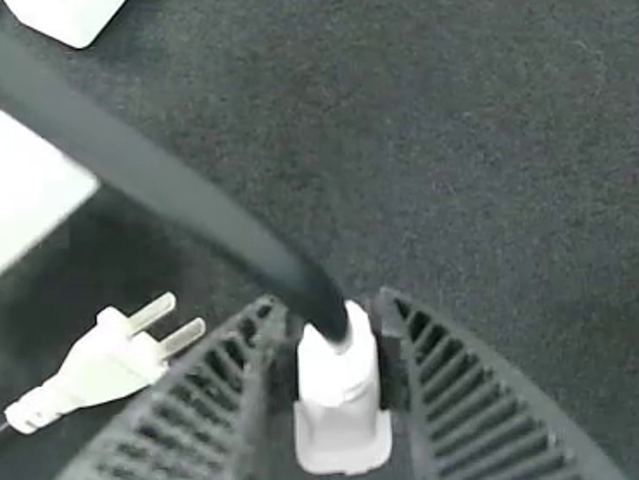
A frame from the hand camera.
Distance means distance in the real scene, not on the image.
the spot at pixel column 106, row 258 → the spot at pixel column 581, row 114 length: 14.2 cm
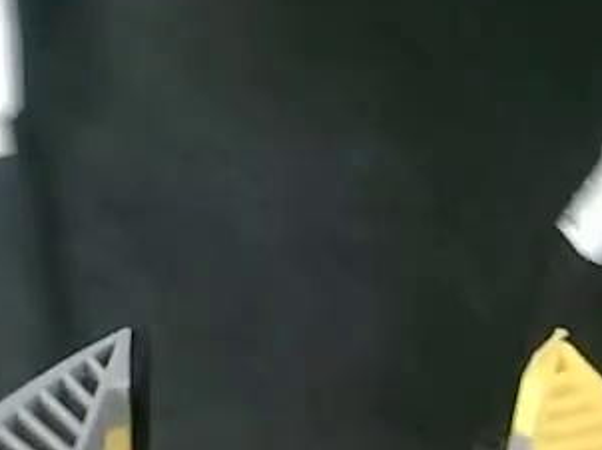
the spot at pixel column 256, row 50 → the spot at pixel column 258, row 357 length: 6.4 cm
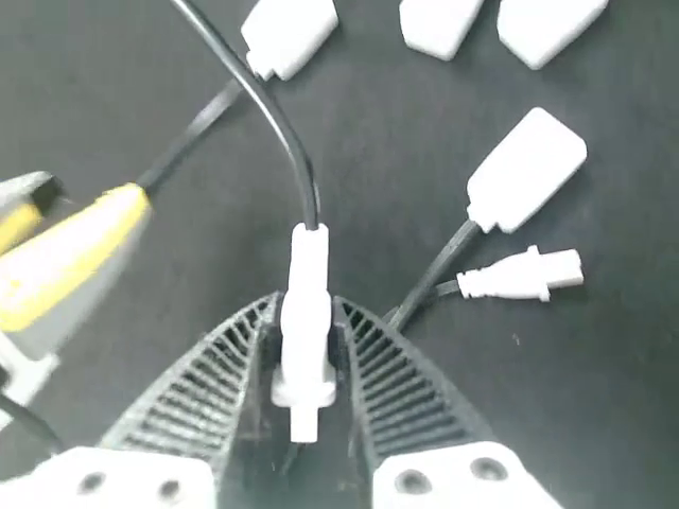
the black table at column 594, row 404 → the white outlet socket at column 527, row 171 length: 10.7 cm
